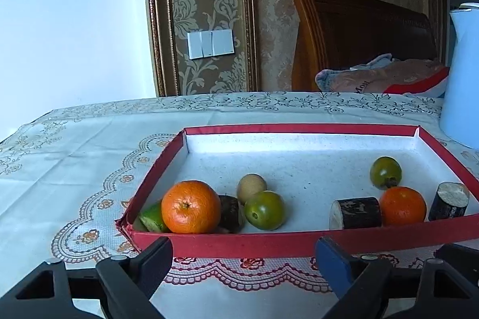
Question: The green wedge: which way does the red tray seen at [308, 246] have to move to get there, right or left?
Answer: left

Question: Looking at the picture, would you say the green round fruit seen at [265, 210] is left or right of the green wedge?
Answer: right

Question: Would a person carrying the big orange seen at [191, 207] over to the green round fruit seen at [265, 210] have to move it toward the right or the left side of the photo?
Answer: right

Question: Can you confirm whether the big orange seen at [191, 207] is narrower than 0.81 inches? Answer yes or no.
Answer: no

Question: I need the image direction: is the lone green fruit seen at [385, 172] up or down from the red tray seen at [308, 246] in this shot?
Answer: up

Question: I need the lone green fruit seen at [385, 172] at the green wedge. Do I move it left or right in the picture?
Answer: left

